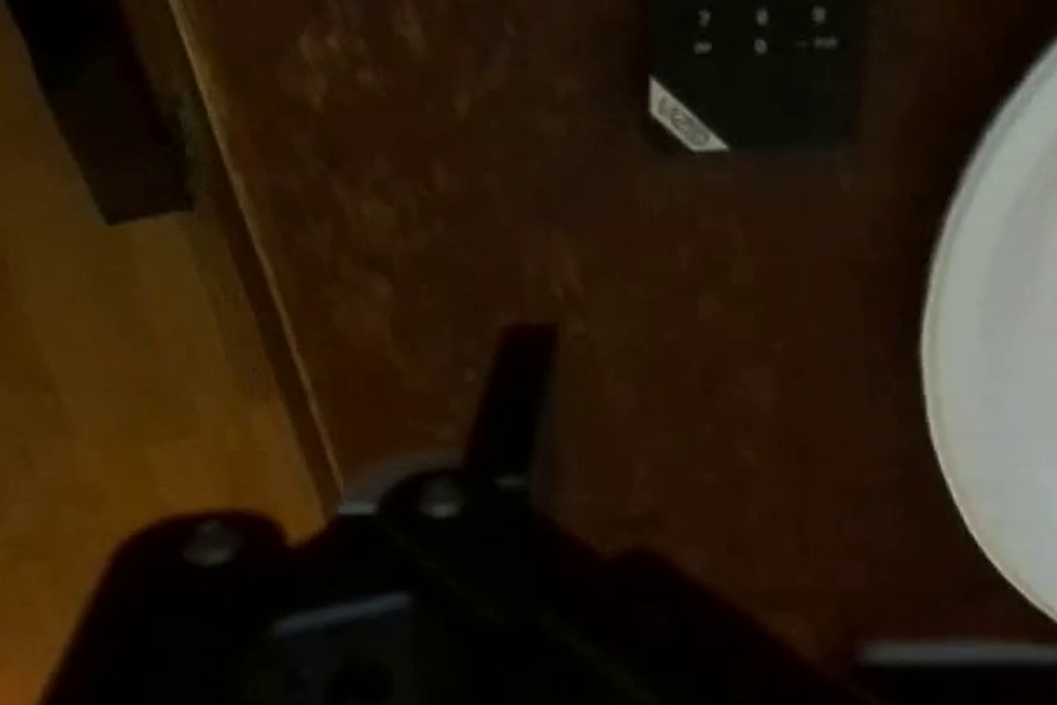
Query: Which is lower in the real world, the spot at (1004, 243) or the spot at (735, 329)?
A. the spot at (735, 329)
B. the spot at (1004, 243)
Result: A. the spot at (735, 329)
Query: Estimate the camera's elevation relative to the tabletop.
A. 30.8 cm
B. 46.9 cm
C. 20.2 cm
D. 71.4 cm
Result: A. 30.8 cm
